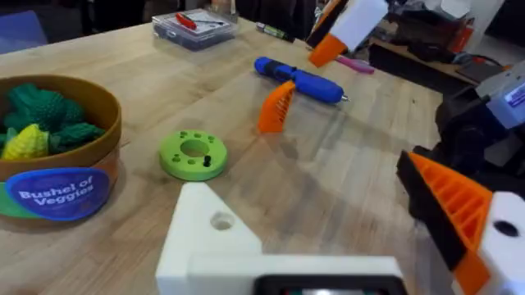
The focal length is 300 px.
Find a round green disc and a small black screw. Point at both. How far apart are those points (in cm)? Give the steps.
Round green disc: at (194, 154), depth ≈ 41.0 cm
Small black screw: at (207, 164), depth ≈ 37.6 cm
Gap in the image plane ≈ 2.7 cm
Depth gap = 41.0 - 37.6 = 3.4 cm
Distance = √(gap in the image plane² + depth gap²) = √(2.7² + 3.4²) = 4.3 cm
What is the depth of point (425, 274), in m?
0.34
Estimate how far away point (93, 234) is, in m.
0.29
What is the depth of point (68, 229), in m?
0.29
